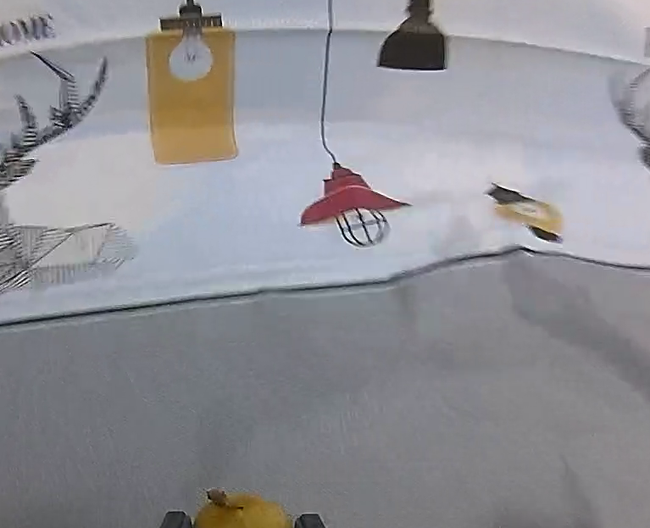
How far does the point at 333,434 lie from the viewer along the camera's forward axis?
30.8 centimetres

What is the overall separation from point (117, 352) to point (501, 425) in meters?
0.213

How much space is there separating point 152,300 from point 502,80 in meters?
0.325

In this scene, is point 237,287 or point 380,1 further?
point 380,1

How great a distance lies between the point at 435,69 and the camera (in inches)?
18.33

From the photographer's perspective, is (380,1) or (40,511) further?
(380,1)

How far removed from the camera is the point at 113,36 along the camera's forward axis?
0.384 metres

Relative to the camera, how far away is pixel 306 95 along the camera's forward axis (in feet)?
1.485

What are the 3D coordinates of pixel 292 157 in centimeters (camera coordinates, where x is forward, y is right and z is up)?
(45.7, -2.2, 7.8)

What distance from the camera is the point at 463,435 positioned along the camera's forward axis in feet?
1.057

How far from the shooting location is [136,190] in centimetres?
41.4

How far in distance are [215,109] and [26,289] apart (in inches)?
7.24

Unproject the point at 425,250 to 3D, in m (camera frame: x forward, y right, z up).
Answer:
(0.414, 0.066, 0.010)

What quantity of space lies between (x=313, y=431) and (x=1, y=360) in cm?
17.0

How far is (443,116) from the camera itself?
1.603 ft

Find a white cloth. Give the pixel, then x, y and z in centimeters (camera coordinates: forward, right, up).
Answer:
(265,148), at (45.5, -4.2, 8.5)

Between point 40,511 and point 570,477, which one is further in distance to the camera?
point 570,477

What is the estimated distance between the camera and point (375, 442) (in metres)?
0.309
